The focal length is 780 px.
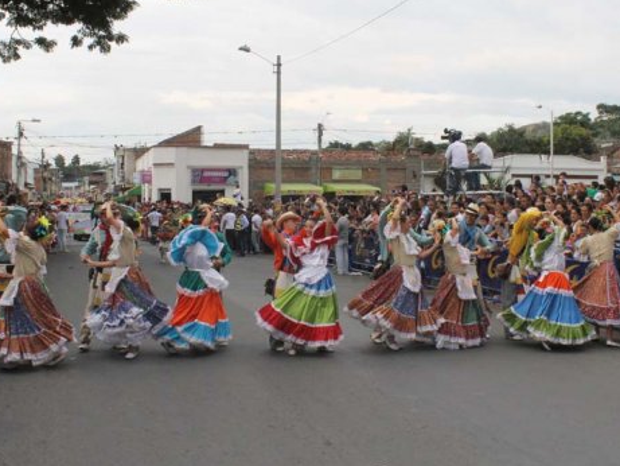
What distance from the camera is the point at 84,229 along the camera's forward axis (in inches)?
1474

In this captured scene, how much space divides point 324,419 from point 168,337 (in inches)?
122

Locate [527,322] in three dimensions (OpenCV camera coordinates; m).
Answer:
(2.64, 1.08, 9.37)

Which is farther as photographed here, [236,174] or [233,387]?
[236,174]

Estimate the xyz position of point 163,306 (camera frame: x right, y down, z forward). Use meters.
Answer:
(-1.68, 0.84, 8.98)

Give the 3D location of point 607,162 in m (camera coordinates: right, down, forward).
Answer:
(21.95, -5.21, 56.82)

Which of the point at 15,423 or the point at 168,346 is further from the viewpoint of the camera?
the point at 168,346

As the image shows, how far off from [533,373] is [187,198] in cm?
4672

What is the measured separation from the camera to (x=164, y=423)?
615 cm

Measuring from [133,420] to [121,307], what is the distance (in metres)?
2.66

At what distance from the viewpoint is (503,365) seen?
8321 mm

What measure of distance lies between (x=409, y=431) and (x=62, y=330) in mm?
4244

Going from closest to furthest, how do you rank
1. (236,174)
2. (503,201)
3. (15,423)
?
(15,423) < (503,201) < (236,174)

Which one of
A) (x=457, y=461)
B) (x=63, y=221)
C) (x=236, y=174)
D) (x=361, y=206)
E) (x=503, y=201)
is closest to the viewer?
(x=457, y=461)

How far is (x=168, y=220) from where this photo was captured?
31.2 meters

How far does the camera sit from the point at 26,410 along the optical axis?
21.7 feet

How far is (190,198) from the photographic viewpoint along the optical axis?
53.4 meters

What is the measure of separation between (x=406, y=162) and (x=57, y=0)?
1394 inches

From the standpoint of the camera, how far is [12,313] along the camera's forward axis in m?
8.20

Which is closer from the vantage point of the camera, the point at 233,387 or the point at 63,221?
the point at 233,387

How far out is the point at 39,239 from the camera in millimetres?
8695

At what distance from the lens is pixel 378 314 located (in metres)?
9.15

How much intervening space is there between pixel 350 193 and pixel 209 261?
43.5m
